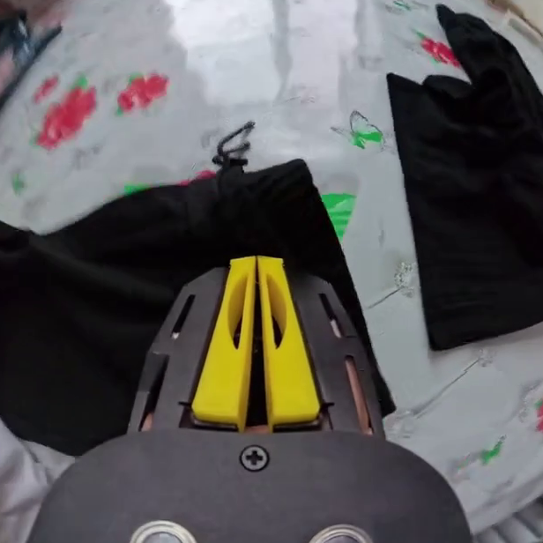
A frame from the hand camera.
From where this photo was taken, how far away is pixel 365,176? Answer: Approx. 23.0 centimeters.
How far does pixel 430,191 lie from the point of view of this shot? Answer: Approx. 21.6 centimeters.
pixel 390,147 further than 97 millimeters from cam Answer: Yes.
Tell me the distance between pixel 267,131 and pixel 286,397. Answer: Approx. 26.1 centimeters.
